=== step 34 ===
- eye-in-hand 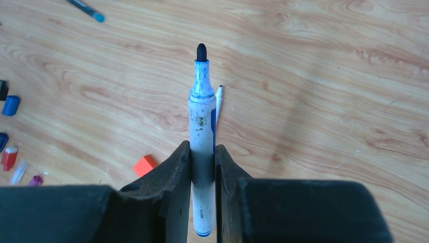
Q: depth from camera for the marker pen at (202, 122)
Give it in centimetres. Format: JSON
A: {"value_cm": 10.9}
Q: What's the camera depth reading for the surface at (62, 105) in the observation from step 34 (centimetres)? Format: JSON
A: {"value_cm": 32.8}
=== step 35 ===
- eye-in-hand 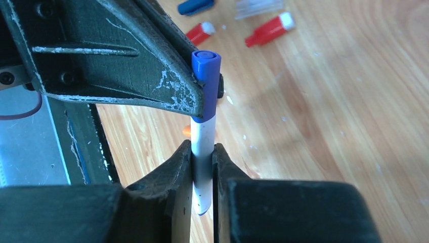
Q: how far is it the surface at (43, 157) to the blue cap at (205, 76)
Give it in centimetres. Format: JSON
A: {"value_cm": 50.9}
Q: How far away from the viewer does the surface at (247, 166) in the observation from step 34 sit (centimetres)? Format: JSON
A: {"value_cm": 25.8}
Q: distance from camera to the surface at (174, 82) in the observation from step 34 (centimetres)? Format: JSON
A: {"value_cm": 27.8}
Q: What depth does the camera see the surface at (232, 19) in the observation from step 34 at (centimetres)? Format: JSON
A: {"value_cm": 25.5}
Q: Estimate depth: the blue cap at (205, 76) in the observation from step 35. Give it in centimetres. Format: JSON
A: {"value_cm": 8.4}
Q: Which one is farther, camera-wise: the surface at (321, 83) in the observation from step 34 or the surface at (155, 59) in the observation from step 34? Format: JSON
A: {"value": "surface at (155, 59) in the observation from step 34"}
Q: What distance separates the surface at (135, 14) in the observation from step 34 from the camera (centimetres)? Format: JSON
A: {"value_cm": 28.8}
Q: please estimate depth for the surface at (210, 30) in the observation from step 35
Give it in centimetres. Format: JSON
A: {"value_cm": 20.8}
